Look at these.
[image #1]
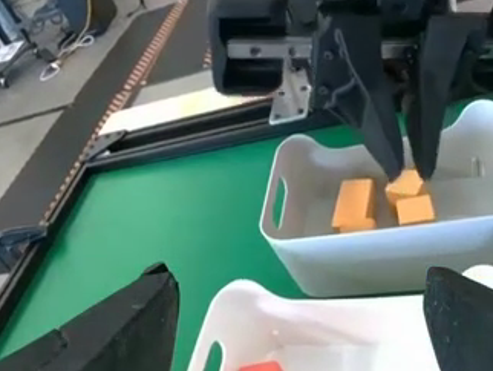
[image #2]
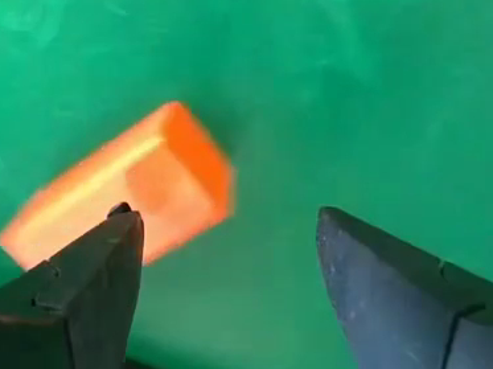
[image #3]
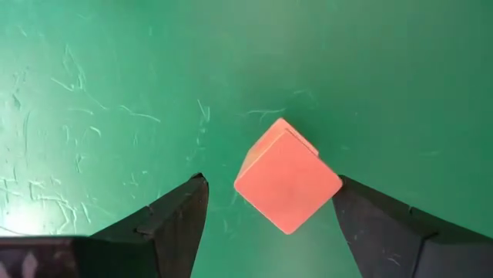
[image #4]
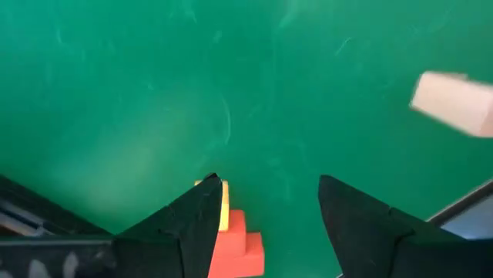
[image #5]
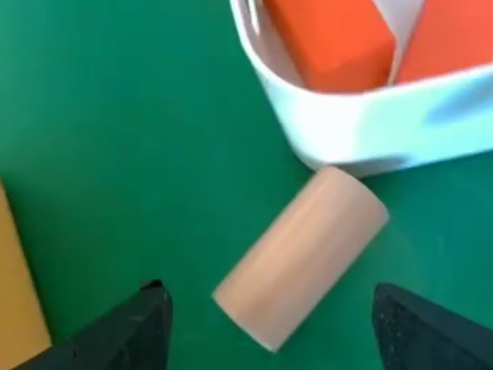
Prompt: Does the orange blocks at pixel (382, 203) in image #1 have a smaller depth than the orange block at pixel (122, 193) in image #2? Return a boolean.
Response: false

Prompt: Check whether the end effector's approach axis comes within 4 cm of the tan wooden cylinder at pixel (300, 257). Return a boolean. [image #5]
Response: true

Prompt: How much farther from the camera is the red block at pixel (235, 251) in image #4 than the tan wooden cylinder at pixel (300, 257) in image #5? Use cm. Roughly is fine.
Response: 12

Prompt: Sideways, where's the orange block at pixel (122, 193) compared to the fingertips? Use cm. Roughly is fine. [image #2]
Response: 3 left

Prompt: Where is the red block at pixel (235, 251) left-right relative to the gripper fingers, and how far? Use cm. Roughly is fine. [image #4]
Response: 3 left

